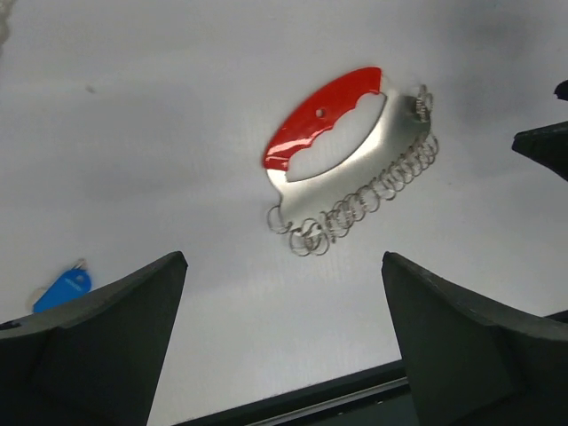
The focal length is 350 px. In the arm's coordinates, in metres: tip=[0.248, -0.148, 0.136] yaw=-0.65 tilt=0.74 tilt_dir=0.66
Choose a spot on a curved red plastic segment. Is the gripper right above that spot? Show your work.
Curved red plastic segment: at (320, 111)
Spot straight below the gripper: (246, 212)
Gap right in the picture ≈ 0.058 m
Gap up in the picture ≈ 0.077 m
Picture right, in the arm's axes = (cos(yaw), sin(yaw)) = (cos(-0.65), sin(-0.65)) = (0.796, -0.605)
Picture up, in the arm's axes = (-sin(yaw), cos(yaw)) = (0.605, 0.796)
Move = gap right × picture right + gap up × picture up = 0.058 × (0.796, -0.605) + 0.077 × (0.605, 0.796) = (0.093, 0.026) m
Goal = tip + move = (0.248, -0.148) + (0.093, 0.026) = (0.341, -0.122) m
Distance to move = √(0.093² + 0.026²) = 0.097 m
Lined up (within 0.02 m)? 0.097 ≥ 0.02, so no
